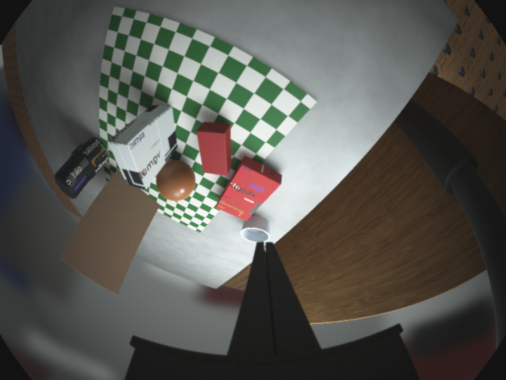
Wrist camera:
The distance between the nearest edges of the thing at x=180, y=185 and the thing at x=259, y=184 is 2 inches.
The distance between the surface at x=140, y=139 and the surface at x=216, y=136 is 3 inches.
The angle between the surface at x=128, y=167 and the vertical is 90 deg.
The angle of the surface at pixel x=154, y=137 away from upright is 0 deg.
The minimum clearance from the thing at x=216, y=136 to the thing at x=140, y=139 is 2 inches.
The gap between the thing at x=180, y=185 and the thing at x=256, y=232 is 5 inches.
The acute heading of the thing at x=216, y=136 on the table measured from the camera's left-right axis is 87 deg.
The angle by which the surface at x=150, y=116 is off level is 90 deg.
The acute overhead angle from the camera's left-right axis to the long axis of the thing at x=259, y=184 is 63 deg.
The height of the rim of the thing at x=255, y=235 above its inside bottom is 1 inch.
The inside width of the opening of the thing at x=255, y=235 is 2 inches.
